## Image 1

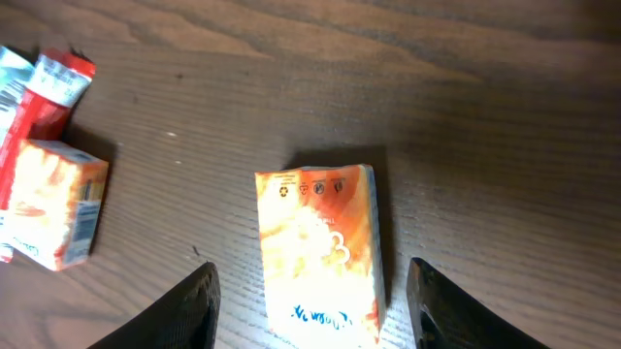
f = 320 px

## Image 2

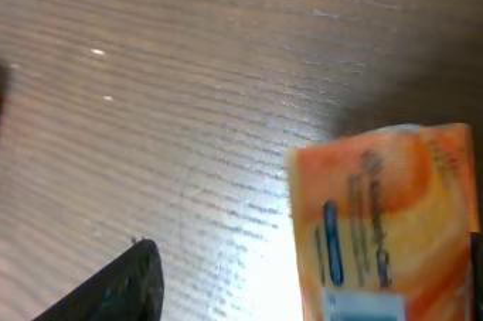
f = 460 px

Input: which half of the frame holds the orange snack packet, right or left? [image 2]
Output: right
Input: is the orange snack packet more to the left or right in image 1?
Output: left
